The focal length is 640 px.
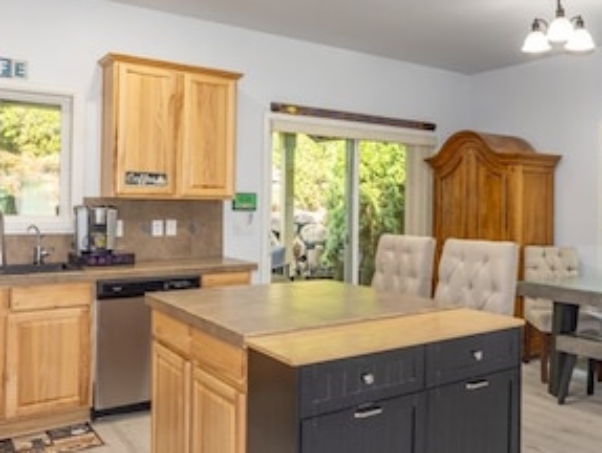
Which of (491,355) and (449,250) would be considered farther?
(449,250)

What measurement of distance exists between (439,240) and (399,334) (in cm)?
396

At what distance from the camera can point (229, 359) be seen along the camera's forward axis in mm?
2300

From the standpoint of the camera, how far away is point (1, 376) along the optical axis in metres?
3.96

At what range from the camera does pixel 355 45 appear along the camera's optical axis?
547cm

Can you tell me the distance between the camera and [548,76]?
549cm

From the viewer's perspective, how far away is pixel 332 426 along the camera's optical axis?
1.88 meters

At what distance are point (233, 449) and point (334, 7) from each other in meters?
3.18

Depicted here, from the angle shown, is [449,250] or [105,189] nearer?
[449,250]

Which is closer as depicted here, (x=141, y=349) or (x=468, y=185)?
(x=141, y=349)

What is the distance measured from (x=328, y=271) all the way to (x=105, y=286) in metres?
2.18

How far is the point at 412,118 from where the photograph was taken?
6.05 metres

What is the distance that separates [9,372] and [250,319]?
2.12 meters

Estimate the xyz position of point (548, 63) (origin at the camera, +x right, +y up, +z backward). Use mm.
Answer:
(2269, 1495, -5494)

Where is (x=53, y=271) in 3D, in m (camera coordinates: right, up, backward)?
(-1.39, -0.27, -4.15)

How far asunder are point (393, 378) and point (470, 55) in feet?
14.1

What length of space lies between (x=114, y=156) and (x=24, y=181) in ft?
2.04

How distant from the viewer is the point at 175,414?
284cm

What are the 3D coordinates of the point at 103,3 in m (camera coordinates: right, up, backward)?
(-1.27, 1.52, -4.74)

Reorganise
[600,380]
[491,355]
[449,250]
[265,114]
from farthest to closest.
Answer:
1. [265,114]
2. [600,380]
3. [449,250]
4. [491,355]

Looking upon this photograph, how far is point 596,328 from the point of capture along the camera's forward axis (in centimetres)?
428

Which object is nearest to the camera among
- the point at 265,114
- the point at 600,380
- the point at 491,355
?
the point at 491,355

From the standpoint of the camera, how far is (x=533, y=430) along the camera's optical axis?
11.8ft
